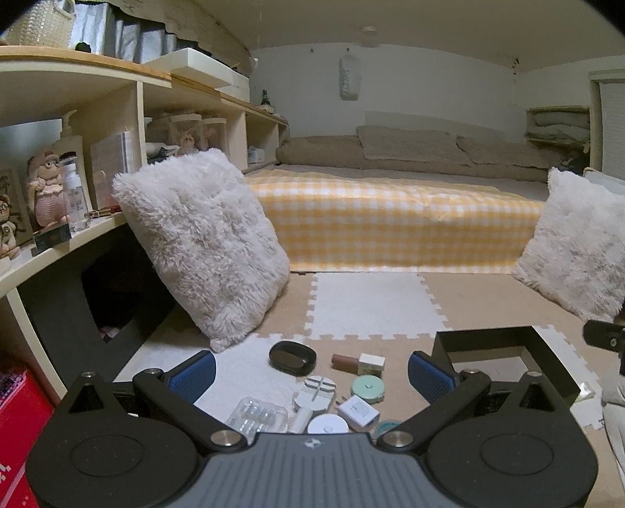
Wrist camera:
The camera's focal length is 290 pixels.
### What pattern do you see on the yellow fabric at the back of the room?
It has a yellow and white checked pattern.

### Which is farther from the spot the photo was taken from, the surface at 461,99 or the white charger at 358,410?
surface at 461,99

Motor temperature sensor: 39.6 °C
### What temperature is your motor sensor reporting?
My motor temperature sensor reads 39.6 °C.

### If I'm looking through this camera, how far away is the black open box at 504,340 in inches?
16.6

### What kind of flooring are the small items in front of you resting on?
Beige and white interlocking mats.

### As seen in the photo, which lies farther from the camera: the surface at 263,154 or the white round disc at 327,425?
surface at 263,154

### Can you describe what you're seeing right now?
I see a cozy room with fluffy pillows, a low bed or couch, shelves on the left, and a group of small items on the floor in front of my gripper.

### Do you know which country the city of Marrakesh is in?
Marrakesh is in Morocco.

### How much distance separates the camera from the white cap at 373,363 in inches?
17.0

